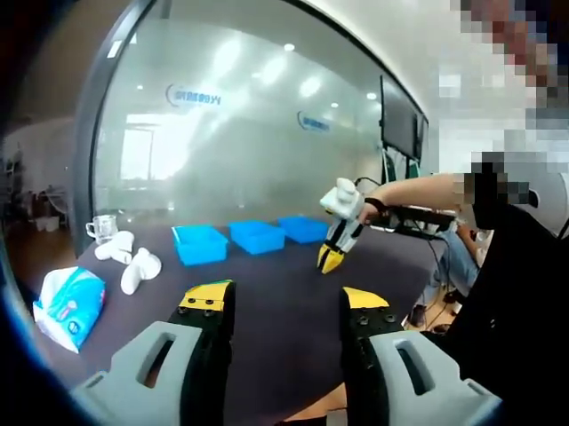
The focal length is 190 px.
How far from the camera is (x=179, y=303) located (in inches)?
9.12

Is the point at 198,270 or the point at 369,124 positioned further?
the point at 369,124

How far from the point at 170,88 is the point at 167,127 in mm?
167

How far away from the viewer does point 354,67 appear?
1122 mm

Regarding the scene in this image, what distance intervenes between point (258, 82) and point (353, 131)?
73.8 centimetres

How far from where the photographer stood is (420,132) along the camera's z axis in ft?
3.42

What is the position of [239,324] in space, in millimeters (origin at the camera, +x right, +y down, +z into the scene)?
(-69, 163, 215)

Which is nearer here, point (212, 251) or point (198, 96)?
point (212, 251)

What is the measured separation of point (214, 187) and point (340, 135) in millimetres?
817

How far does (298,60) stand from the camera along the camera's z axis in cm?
83.0

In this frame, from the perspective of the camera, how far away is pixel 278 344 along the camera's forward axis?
18.6 cm

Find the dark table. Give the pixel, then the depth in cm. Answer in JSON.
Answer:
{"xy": [276, 310], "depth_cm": 25.8}

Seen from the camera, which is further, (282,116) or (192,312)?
(282,116)

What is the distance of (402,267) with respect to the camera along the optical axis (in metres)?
0.41

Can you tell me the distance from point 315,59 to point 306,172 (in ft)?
2.42

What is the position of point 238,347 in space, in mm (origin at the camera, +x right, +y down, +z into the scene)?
(-62, 170, 172)

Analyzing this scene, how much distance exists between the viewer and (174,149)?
58.8 cm

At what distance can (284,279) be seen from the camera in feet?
1.18

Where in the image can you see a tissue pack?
[70, 306]
